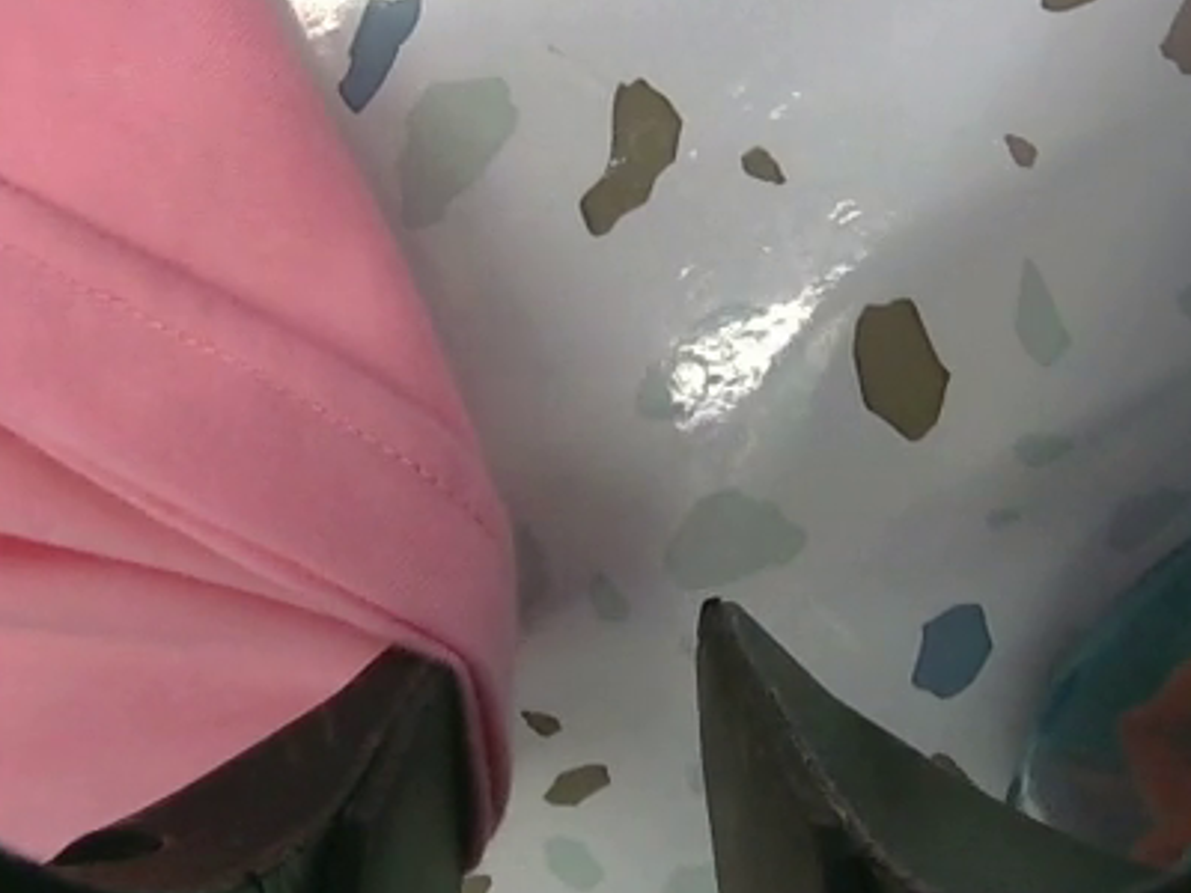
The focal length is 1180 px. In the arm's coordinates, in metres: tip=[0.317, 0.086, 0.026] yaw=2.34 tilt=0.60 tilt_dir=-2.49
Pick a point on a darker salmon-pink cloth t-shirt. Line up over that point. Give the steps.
Darker salmon-pink cloth t-shirt: at (49, 445)
Where the gripper would land: (578, 582)
Gap right in the image ~ -0.065 m
Gap up in the image ~ 0.024 m
Image right, in the arm's axes = (cos(yaw), sin(yaw)) = (cos(2.34), sin(2.34)) = (-0.696, 0.718)
Image up, in the arm's axes = (-sin(yaw), cos(yaw)) = (-0.718, -0.696)
Move = gap right * image right + gap up * image up = -0.065 * (-0.696, 0.718) + 0.024 * (-0.718, -0.696) = (0.028, -0.063) m
Target = tip + move = (0.317, 0.086) + (0.028, -0.063) = (0.345, 0.023) m
Length of the move = sqrt(0.028**2 + (-0.063)**2) = 0.069 m
Lined up already (within 0.02 m)? 0.069 >= 0.02, so no
